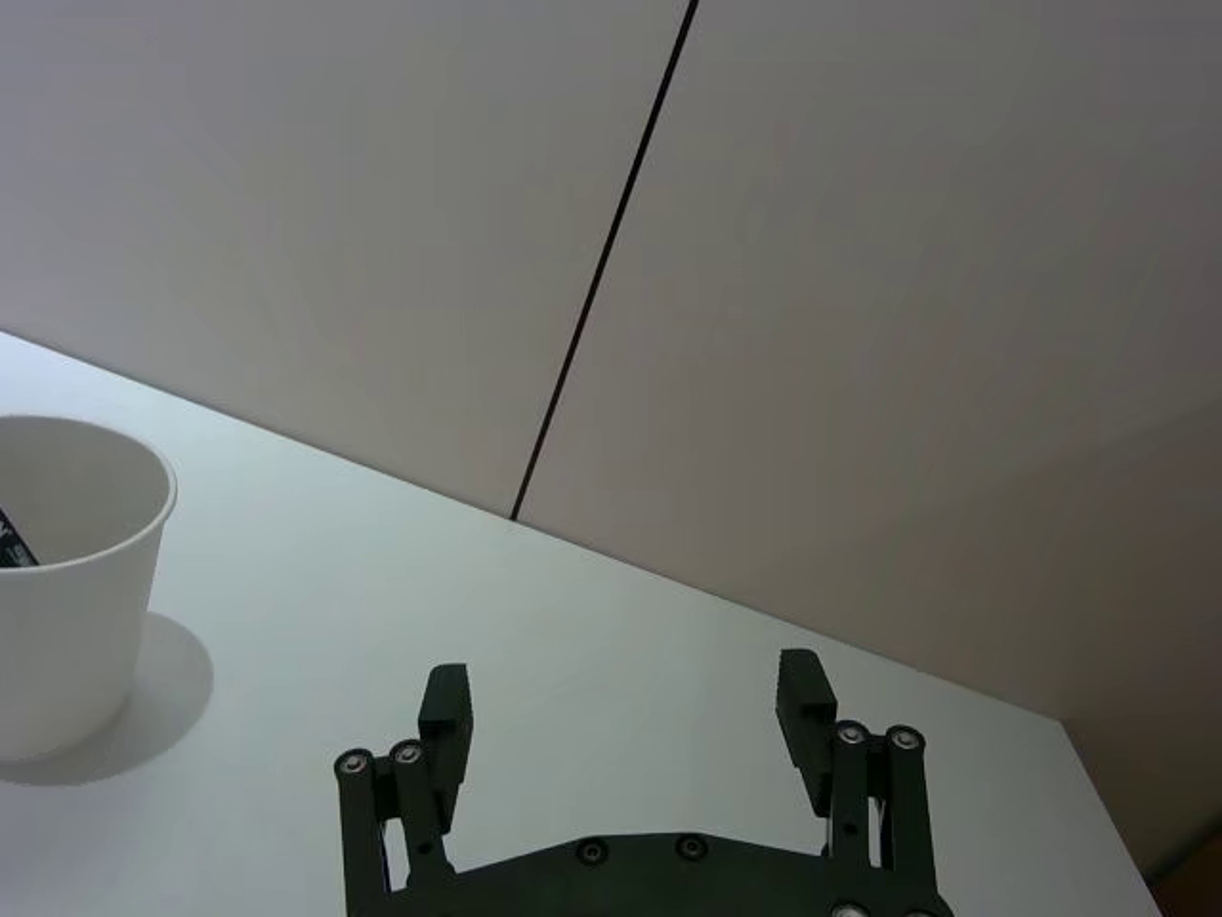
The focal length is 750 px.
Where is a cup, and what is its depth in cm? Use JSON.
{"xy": [86, 491], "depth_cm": 30.1}
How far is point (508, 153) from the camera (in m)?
0.416
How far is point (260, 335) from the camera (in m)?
0.488
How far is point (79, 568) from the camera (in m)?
0.240
